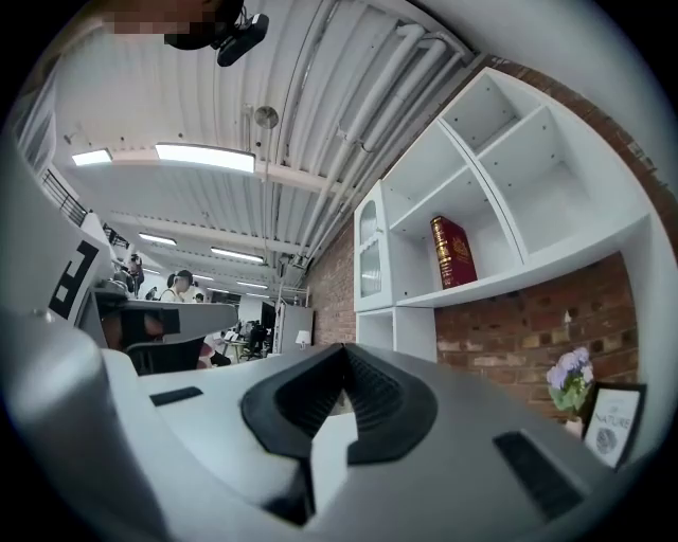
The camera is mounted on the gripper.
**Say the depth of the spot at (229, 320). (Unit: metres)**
0.127

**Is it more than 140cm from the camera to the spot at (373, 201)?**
No

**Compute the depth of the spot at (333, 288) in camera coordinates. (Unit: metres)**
2.147

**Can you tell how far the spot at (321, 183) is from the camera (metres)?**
1.839

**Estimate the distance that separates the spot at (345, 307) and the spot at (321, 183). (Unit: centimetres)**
150.2

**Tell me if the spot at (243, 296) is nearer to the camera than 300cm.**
No

